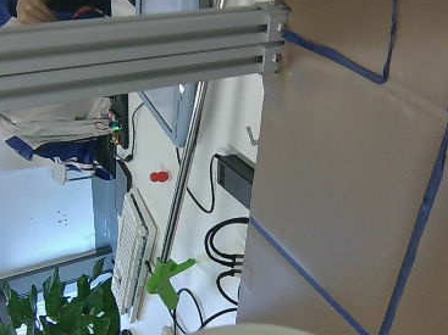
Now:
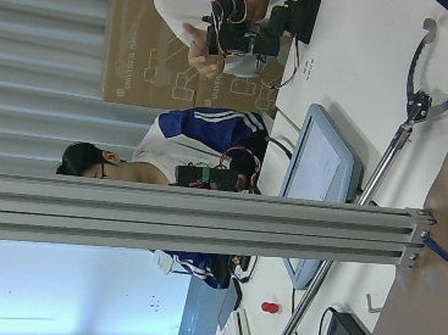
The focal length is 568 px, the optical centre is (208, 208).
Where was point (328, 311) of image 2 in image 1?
[214, 158]
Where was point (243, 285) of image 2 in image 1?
[129, 164]
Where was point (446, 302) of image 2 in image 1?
[319, 97]
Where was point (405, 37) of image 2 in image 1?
out of view
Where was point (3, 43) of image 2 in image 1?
out of view
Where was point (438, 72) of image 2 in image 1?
out of view
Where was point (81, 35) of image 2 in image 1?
out of view
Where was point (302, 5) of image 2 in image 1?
out of view
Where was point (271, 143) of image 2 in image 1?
out of view
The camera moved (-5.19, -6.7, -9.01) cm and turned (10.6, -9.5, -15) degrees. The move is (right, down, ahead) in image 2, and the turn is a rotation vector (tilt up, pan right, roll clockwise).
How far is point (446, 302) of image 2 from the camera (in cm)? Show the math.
Match in image 1: (319, 97)
Lens distortion: small
Without the rotation = (319, 97) rotated by (-10.6, 9.5, 15) degrees = (430, 246)
Shift in y = 246 - 302 = -56 px
Pixels from centre = 246 - 208 = 38 px
Depth = (focal length * move down - pixels from centre * move ahead) / shift = (568 * (-6.7) - 38 * (-9.01)) / (-56) = (-3805.6 - (-342.38)) / (-56) = -3463.22 / (-56) = 61.8 cm
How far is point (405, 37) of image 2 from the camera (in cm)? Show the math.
Match in image 1: out of view, so can't triangulate
Depth by eye: about 85.1 cm
